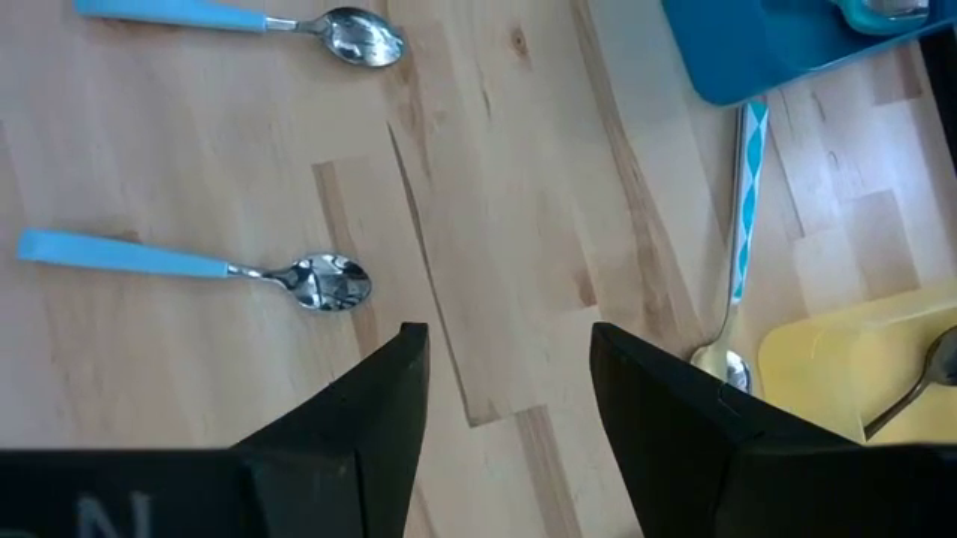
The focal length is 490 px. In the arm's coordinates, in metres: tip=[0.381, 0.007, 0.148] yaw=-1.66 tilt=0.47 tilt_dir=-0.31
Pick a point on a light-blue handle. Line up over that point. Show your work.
Light-blue handle: at (51, 247)
Where the gripper would land: (464, 328)
Offset right in the image ≈ -0.191 m
Offset up in the image ≈ 0.037 m
Image right, in the arm's axes = (cos(yaw), sin(yaw)) = (cos(-1.66), sin(-1.66)) = (-0.089, -0.996)
Image up, in the arm's axes = (-sin(yaw), cos(yaw)) = (0.996, -0.089)
Move = offset right × image right + offset up × image up = -0.191 × (-0.089, -0.996) + 0.037 × (0.996, -0.089) = (0.054, 0.187) m
Target = tip + move = (0.381, 0.007) + (0.054, 0.187) = (0.435, 0.194) m
Distance to move = √(0.054² + 0.187²) = 0.195 m
Lined up before the move (within 0.02 m)? 0.195 ≥ 0.02, so no
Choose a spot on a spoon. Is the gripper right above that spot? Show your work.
Spoon: at (326, 283)
Where the gripper would land: (464, 328)
Offset right in the image ≈ -0.068 m
Offset up in the image ≈ 0.022 m
Image right, in the arm's axes = (cos(yaw), sin(yaw)) = (cos(-1.66), sin(-1.66)) = (-0.089, -0.996)
Image up, in the arm's axes = (-sin(yaw), cos(yaw)) = (0.996, -0.089)
Move = offset right × image right + offset up × image up = -0.068 × (-0.089, -0.996) + 0.022 × (0.996, -0.089) = (0.028, 0.066) m
Target = tip + move = (0.381, 0.007) + (0.028, 0.066) = (0.409, 0.073) m
Distance to move = √(0.028² + 0.066²) = 0.072 m
Lined up (within 0.02 m)? 0.072 ≥ 0.02, so no
